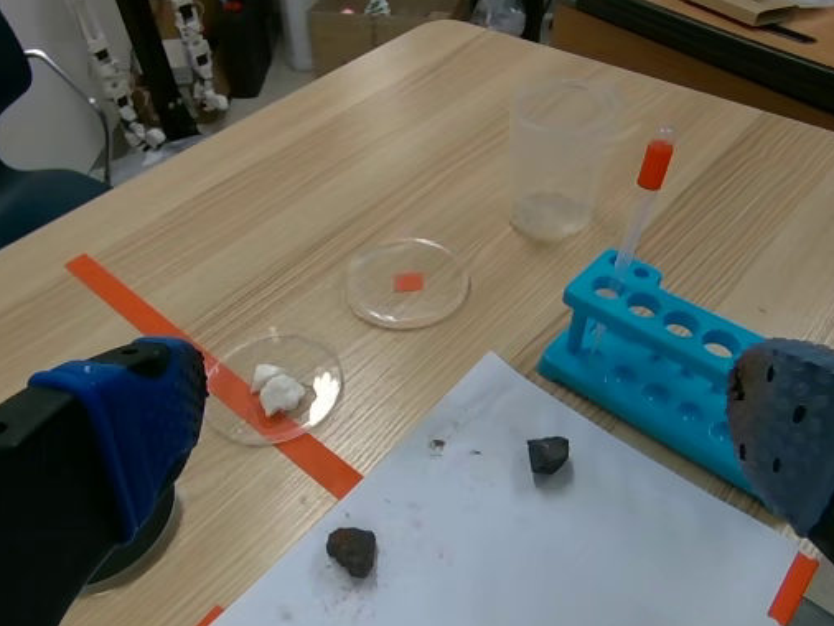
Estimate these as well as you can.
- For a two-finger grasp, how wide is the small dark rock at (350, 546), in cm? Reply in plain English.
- Width-wise, the small dark rock at (350, 546) comes in at 2.4 cm.
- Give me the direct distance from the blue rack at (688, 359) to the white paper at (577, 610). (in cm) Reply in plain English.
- The distance from the blue rack at (688, 359) to the white paper at (577, 610) is 13.7 cm.
